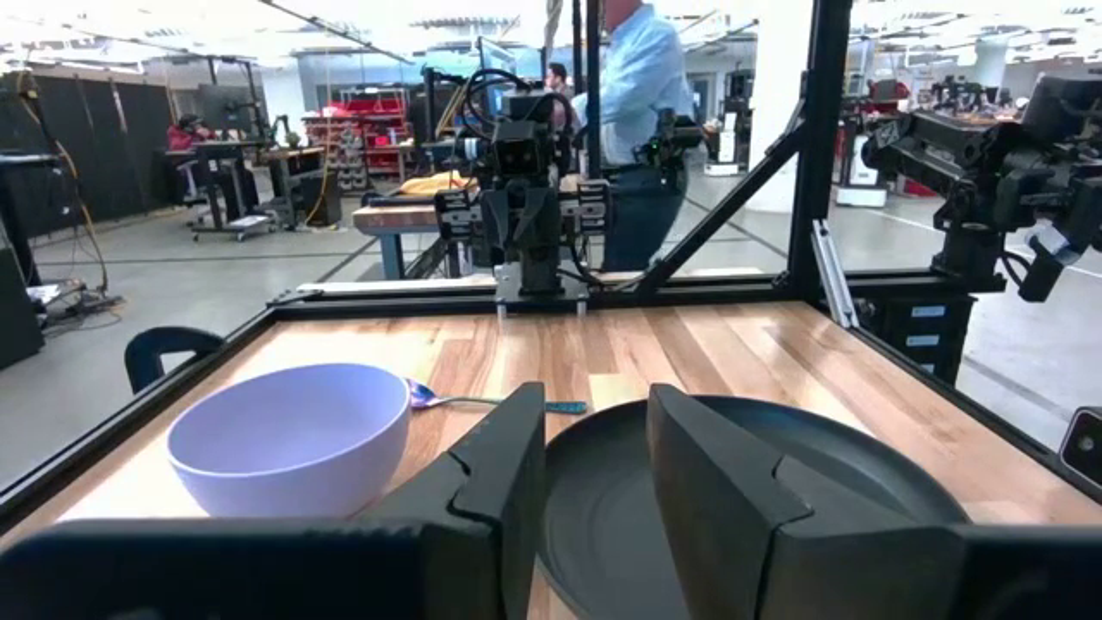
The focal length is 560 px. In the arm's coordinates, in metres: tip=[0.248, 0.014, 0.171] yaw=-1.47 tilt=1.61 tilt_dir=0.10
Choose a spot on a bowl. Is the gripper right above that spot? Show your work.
Bowl: at (288, 441)
Going straight down, the gripper lands: below the image
Error right in the image ~ -0.219 m
Error up in the image ~ 0.269 m
Image right, in the arm's axes = (cos(yaw), sin(yaw)) = (cos(-1.47), sin(-1.47)) = (0.101, -0.995)
Image up, in the arm's axes = (-sin(yaw), cos(yaw)) = (0.995, 0.101)
Move = error right * image right + error up * image up = -0.219 * (0.101, -0.995) + 0.269 * (0.995, 0.101) = (0.246, 0.245) m
Goal = tip + move = (0.248, 0.014) + (0.246, 0.245) = (0.494, 0.259) m
Length of the move = sqrt(0.246**2 + 0.245**2) = 0.347 m
Lined up (within 0.02 m)? 0.347 >= 0.02, so no
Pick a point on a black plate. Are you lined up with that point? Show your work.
Black plate: at (606, 562)
Going straight down, the gripper lands: below the image
Error right in the image ~ 0.011 m
Error up in the image ~ 0.173 m
Image right, in the arm's axes = (cos(yaw), sin(yaw)) = (cos(-1.47), sin(-1.47)) = (0.101, -0.995)
Image up, in the arm's axes = (-sin(yaw), cos(yaw)) = (0.995, 0.101)
Move = error right * image right + error up * image up = 0.011 * (0.101, -0.995) + 0.173 * (0.995, 0.101) = (0.173, 0.007) m
Goal = tip + move = (0.248, 0.014) + (0.173, 0.007) = (0.421, 0.021) m
Length of the move = sqrt(0.173**2 + 0.007**2) = 0.173 m
Lined up (within 0.02 m)? 0.173 >= 0.02, so no
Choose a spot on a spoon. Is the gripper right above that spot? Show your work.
Spoon: at (422, 396)
Going straight down, the gripper lands: below the image
Error right in the image ~ -0.147 m
Error up in the image ~ 0.386 m
Image right, in the arm's axes = (cos(yaw), sin(yaw)) = (cos(-1.47), sin(-1.47)) = (0.101, -0.995)
Image up, in the arm's axes = (-sin(yaw), cos(yaw)) = (0.995, 0.101)
Move = error right * image right + error up * image up = -0.147 * (0.101, -0.995) + 0.386 * (0.995, 0.101) = (0.369, 0.185) m
Goal = tip + move = (0.248, 0.014) + (0.369, 0.185) = (0.617, 0.199) m
Length of the move = sqrt(0.369**2 + 0.185**2) = 0.413 m
Lined up (within 0.02 m)? 0.413 >= 0.02, so no
